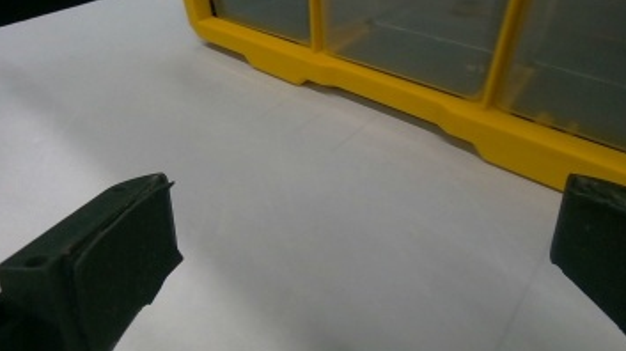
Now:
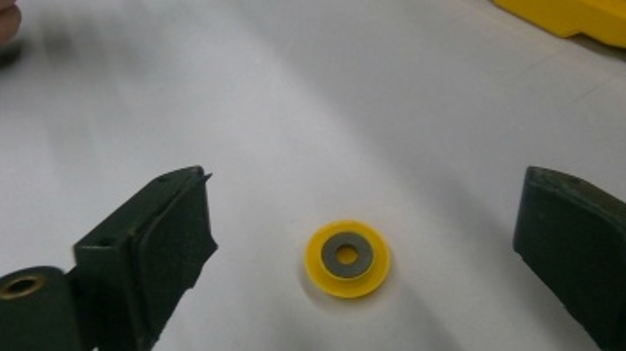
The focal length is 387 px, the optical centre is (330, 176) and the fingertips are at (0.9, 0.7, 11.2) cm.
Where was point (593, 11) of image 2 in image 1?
[304, 64]
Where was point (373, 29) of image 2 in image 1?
[149, 99]
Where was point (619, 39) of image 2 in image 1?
[328, 81]
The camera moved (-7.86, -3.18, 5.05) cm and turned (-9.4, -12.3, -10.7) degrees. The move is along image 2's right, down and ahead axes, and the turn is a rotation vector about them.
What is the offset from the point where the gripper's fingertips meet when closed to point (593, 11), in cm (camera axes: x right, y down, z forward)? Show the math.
Same point in image 1: (304, 64)
Lens distortion: small
With the camera's turn undone = (304, 64) rotated by (9.4, 12.3, 10.7) degrees = (418, -6)
Shift in x = 418 - 593 = -175 px
Pixels from centre = 418 - 330 = 88 px
Depth = (focal length * move right - pixels from centre * move ahead) / shift = (387 * (-7.86) - 88 * 5.05) / (-175) = (-3041.82 - 444.4) / (-175) = -3486.22 / (-175) = 19.9 cm
Right of the camera = (x - centre x) * depth / focal length = (593 - 330) * 19.9 / 387 = 13.5 cm
Down from the camera = (y - centre y) * depth / focal length = (11 - 176) * 19.9 / 387 = -8.5 cm
From the fingertips = (right, down, depth) - fingertips = (13.5, -8.5, 19.9) - (0.9, 0.7, 11.2) = (12.6, -9.2, 8.7) cm
If I closed now, would that point be between the fingertips? no
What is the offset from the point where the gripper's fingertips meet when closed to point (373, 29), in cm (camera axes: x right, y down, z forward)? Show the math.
Same point in image 1: (149, 99)
Lens distortion: small
With the camera's turn undone = (149, 99) rotated by (9.4, 12.3, 10.7) degrees = (258, 13)
Shift in x = 258 - 373 = -115 px
Pixels from centre = 258 - 330 = -72 px
Depth = (focal length * move right - pixels from centre * move ahead) / shift = (387 * (-7.86) - (-72) * 5.05) / (-115) = (-3041.82 - (-363.6)) / (-115) = -2678.22 / (-115) = 23.3 cm
Right of the camera = (x - centre x) * depth / focal length = (373 - 330) * 23.3 / 387 = 2.6 cm
Down from the camera = (y - centre y) * depth / focal length = (29 - 176) * 23.3 / 387 = -8.9 cm
From the fingertips = (right, down, depth) - fingertips = (2.6, -8.9, 23.3) - (0.9, 0.7, 11.2) = (1.7, -9.6, 12.1) cm
If I closed now, would that point be between the fingertips? no
